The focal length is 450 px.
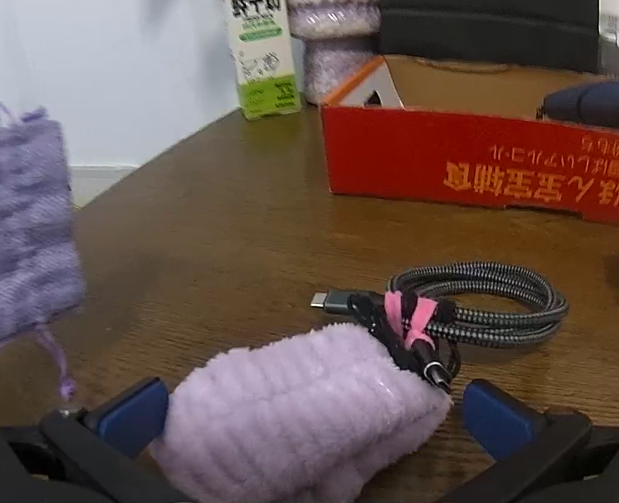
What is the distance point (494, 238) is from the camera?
0.27 meters

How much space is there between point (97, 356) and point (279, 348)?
4.83 inches

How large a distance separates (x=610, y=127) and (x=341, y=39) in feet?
1.17

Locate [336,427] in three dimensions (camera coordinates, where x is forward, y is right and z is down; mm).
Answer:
(132, 8, 54)

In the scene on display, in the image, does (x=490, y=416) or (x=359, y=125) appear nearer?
(x=490, y=416)

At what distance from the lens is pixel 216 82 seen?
29.11 inches

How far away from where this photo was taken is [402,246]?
277mm

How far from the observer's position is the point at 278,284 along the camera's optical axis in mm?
257

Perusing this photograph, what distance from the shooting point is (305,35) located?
50.9 centimetres

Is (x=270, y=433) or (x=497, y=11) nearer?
(x=270, y=433)

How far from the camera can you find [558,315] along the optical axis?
172 millimetres

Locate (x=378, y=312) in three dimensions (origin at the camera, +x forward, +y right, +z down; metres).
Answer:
(0.170, 0.026, 0.023)

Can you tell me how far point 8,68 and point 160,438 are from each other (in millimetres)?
1218

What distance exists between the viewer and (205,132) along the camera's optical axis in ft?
1.75

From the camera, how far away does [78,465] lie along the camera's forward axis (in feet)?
0.21

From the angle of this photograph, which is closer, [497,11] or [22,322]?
[22,322]

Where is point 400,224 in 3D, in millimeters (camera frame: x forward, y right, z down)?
(300, 61, -18)

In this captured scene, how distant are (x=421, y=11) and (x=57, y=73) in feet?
2.72

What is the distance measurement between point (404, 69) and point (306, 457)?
0.46 metres

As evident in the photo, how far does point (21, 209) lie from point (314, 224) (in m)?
0.19

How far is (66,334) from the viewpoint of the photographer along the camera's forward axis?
0.24 meters

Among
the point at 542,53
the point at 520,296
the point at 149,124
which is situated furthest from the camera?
the point at 149,124

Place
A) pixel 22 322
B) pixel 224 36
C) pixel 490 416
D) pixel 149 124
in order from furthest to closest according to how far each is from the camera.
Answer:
pixel 149 124
pixel 224 36
pixel 22 322
pixel 490 416
